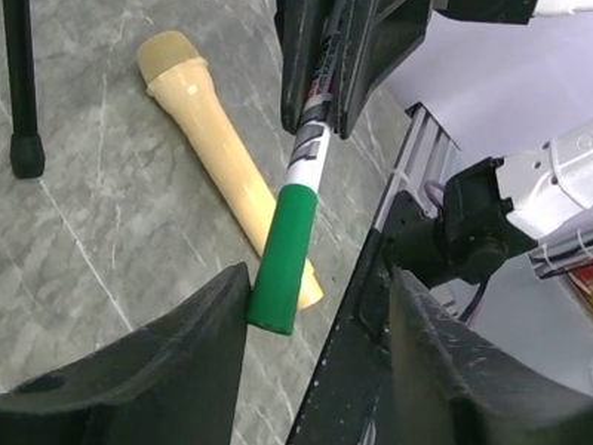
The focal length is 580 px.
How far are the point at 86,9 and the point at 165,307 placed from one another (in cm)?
23.6

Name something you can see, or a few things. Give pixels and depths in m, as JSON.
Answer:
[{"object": "green cap", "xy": [282, 254], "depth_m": 0.145}, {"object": "marker", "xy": [316, 106], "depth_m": 0.171}]

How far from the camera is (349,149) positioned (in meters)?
0.623

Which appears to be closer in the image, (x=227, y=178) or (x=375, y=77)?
(x=375, y=77)

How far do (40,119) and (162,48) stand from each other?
10.1cm

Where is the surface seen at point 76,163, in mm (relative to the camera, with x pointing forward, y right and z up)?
(388, -143, 38)

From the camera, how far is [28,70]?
0.332 meters

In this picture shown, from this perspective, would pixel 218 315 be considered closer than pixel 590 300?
Yes

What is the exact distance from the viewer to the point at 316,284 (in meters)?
0.462

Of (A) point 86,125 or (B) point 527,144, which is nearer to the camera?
(A) point 86,125

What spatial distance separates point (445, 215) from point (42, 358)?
33.8 centimetres

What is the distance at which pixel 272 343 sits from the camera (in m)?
0.440

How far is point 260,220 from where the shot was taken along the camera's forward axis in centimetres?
44.7

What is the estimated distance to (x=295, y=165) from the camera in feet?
0.532

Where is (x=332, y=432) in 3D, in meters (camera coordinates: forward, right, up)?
(0.441, 0.028, -0.159)

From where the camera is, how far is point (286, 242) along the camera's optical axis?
0.483ft

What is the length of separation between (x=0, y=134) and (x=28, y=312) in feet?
0.366

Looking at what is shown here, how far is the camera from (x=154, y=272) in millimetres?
396
